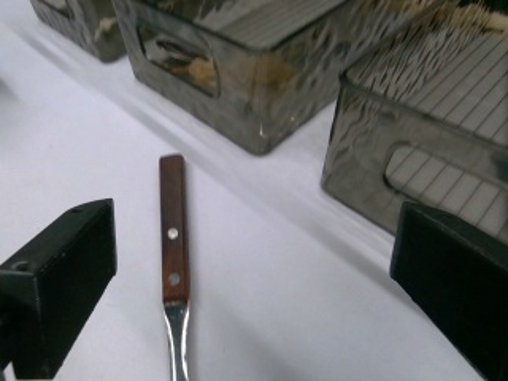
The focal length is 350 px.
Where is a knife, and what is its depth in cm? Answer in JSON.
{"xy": [170, 165], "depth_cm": 22.0}
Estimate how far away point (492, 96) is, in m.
0.250
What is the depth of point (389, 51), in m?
0.182
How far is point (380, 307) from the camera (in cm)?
16.4
